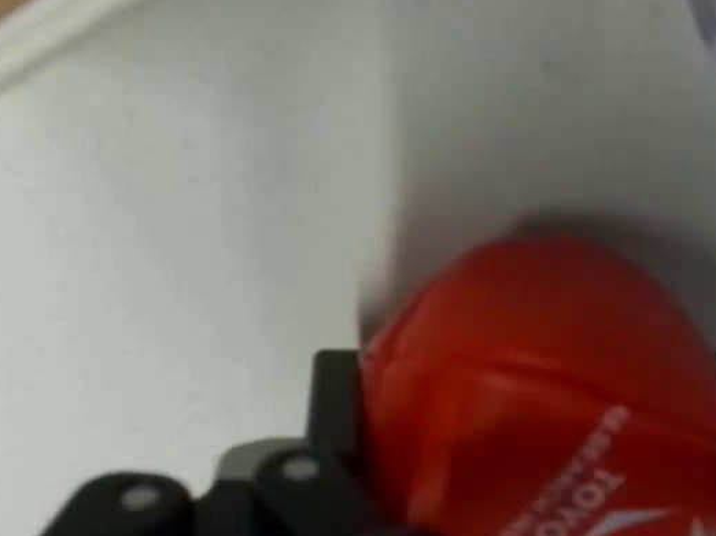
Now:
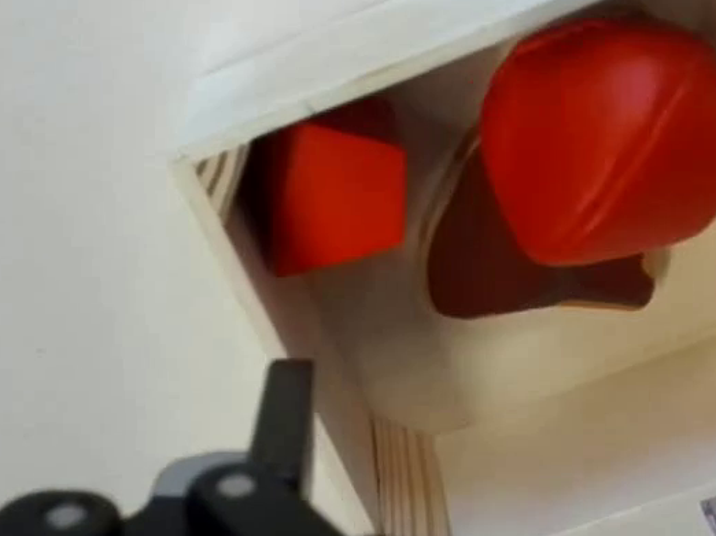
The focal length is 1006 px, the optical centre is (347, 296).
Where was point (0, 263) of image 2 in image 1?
out of view
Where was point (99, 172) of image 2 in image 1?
out of view
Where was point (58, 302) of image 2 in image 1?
out of view
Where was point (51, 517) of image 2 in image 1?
on the gripper
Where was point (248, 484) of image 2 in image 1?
on the gripper
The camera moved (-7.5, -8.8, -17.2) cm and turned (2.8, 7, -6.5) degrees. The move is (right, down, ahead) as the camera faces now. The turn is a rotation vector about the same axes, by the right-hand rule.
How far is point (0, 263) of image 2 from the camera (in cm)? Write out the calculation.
Match in image 1: out of view, so can't triangulate
Estimated depth ≈ 28.2 cm
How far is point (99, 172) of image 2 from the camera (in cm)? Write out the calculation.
Match in image 1: out of view, so can't triangulate
Estimated depth ≈ 27.1 cm
